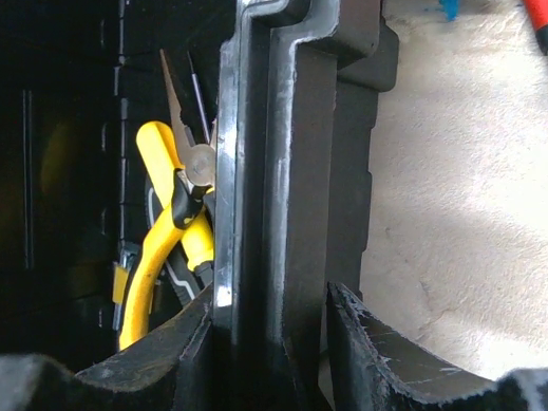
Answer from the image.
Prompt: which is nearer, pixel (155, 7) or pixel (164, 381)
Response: Pixel (164, 381).

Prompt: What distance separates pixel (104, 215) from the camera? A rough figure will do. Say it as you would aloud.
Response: Twenty-three centimetres.

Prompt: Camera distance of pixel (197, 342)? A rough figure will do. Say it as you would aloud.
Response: Nine centimetres.

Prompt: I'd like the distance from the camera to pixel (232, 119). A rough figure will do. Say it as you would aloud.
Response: Ten centimetres.

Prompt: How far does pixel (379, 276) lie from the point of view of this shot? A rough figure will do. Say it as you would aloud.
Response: Twenty centimetres.

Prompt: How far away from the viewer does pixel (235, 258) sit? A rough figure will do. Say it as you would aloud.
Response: Ten centimetres.

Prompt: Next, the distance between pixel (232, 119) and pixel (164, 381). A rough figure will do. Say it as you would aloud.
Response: Six centimetres.

